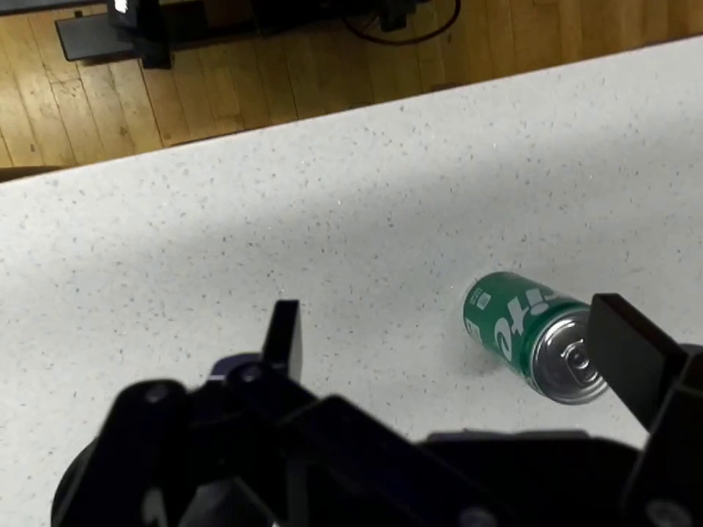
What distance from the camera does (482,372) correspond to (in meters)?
0.404

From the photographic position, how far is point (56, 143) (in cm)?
108.7

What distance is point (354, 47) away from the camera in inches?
46.28

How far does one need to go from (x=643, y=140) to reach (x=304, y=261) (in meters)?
0.258

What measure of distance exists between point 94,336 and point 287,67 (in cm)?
94.9

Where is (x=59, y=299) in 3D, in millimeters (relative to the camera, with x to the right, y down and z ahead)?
(-177, 22, 321)

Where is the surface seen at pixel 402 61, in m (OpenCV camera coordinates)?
(0.115, -0.458, 1.209)

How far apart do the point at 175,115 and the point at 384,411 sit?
0.936 m

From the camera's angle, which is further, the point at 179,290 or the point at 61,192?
the point at 179,290

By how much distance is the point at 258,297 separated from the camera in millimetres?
349

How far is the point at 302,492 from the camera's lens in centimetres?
9.2

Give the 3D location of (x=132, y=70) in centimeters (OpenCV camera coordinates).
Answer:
(-44.9, -39.5, 108.5)

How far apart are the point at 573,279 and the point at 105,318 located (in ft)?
1.072

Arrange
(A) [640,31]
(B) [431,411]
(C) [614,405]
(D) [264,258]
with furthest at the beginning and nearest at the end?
(A) [640,31]
(C) [614,405]
(B) [431,411]
(D) [264,258]

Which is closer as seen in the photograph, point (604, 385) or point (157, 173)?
point (604, 385)

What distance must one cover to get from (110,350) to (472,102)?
0.926 feet

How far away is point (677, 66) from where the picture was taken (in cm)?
37.8

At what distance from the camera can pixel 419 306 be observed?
14.87 inches

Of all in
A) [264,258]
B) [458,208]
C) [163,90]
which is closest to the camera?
[264,258]

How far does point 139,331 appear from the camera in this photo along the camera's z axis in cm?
33.7

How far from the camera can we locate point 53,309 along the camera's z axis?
0.322 meters

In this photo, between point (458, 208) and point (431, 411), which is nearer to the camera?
point (458, 208)

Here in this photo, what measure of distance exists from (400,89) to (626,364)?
1.165m
